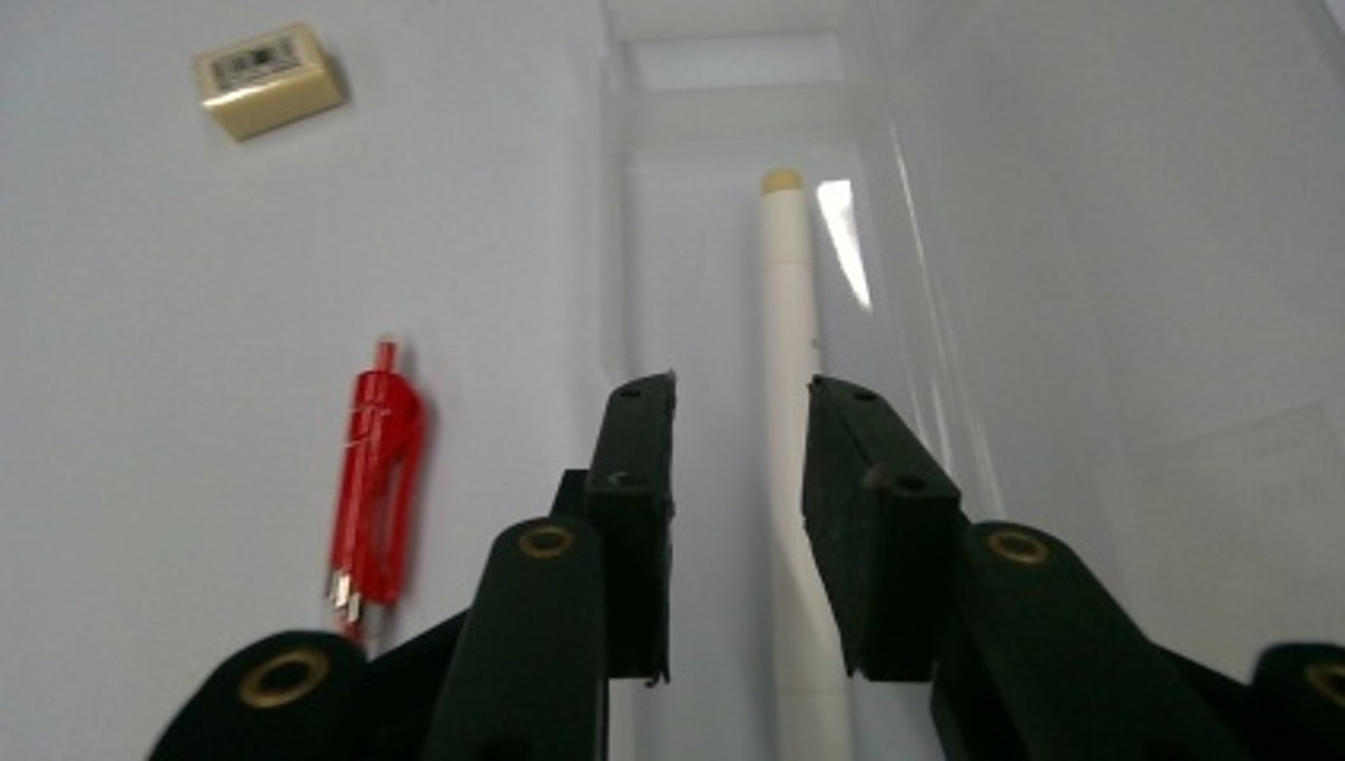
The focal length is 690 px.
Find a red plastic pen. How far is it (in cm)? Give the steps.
Location: (379, 477)
Edge pixels: (342, 486), (414, 497)
Span in the image = sqrt((414 - 342)^2 + (497 - 486)^2) = 73 px
True span ≈ 1.5 cm
Distance from the camera = focal length * true span / span in the image = 690 * 1.5 / 73 = 14.2 cm
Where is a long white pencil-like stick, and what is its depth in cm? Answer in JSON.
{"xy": [788, 318], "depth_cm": 15.4}
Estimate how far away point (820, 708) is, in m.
0.125
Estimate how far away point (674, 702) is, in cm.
13.7
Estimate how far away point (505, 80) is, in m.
0.201
